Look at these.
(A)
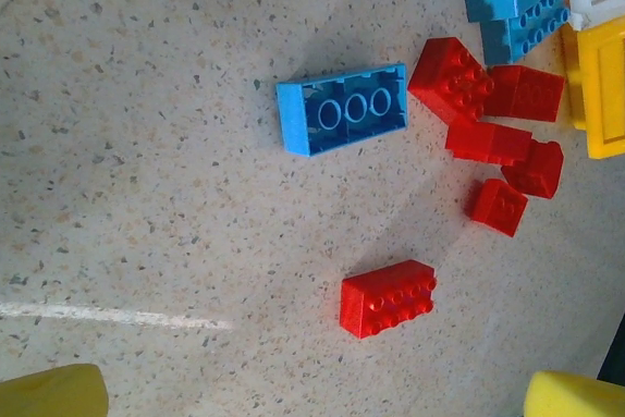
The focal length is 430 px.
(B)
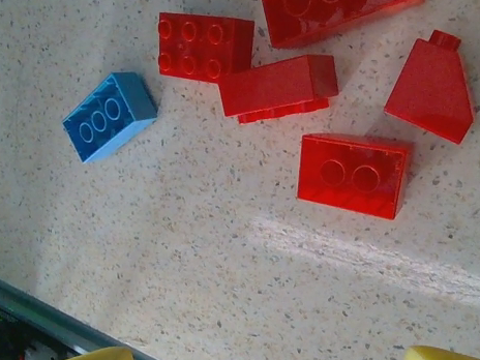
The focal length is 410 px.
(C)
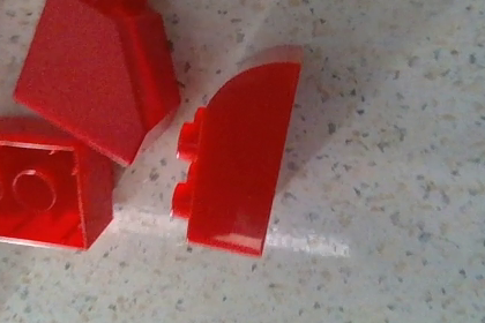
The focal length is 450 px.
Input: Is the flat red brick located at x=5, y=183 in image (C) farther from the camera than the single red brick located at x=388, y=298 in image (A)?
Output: no
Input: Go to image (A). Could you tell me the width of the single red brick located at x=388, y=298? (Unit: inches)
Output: 1.4 inches
